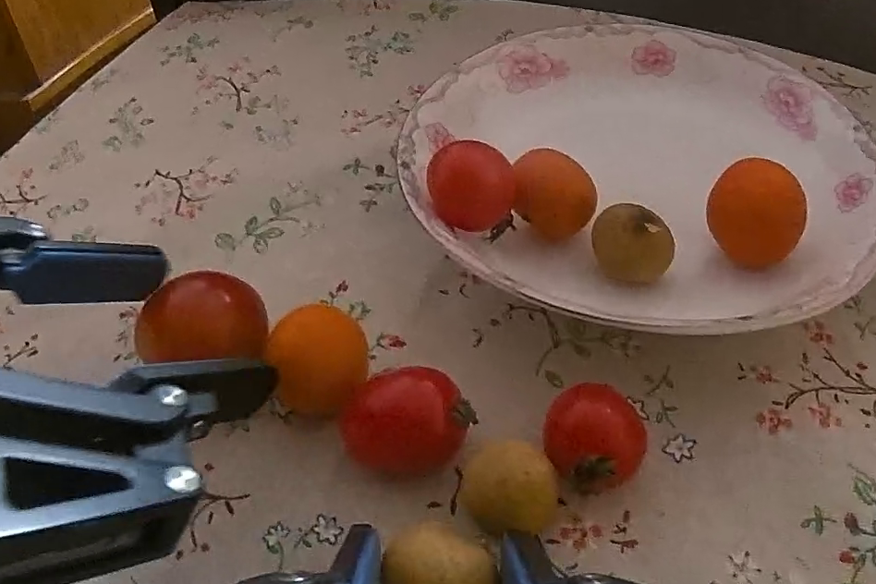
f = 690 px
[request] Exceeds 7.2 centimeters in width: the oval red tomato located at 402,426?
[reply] nope
